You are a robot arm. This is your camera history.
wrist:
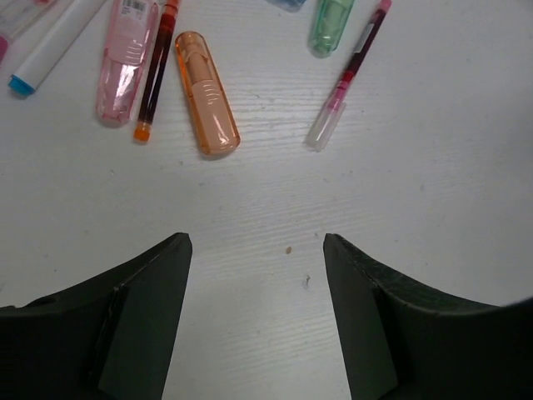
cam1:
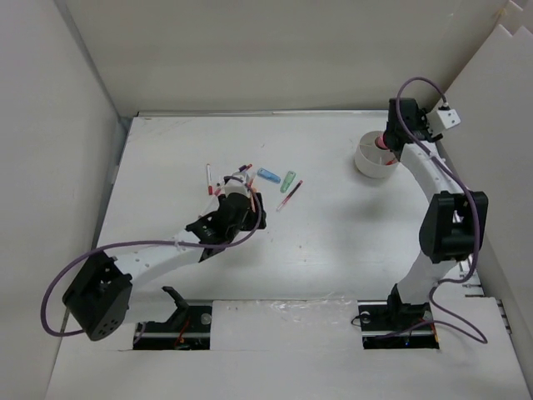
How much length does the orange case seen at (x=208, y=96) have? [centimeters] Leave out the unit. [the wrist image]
9

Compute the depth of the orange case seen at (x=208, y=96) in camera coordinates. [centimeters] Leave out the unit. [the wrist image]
22

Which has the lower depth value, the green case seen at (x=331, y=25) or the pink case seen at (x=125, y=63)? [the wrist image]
pink case

